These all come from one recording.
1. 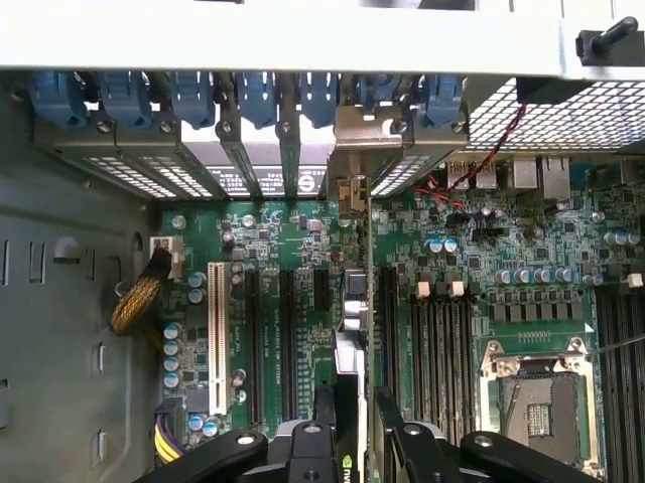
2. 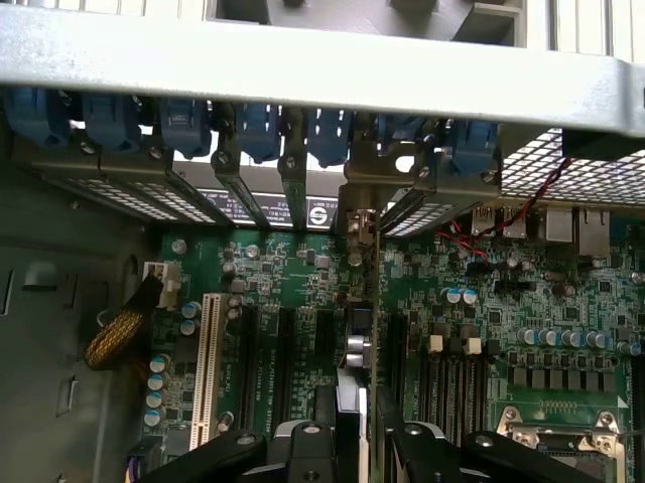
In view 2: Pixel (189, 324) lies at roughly 8.5 in from the camera.
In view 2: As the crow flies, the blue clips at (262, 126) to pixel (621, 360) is 9.7 in.
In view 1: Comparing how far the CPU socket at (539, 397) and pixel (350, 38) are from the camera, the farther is the CPU socket at (539, 397).
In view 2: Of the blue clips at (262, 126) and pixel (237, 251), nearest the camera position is the blue clips at (262, 126).
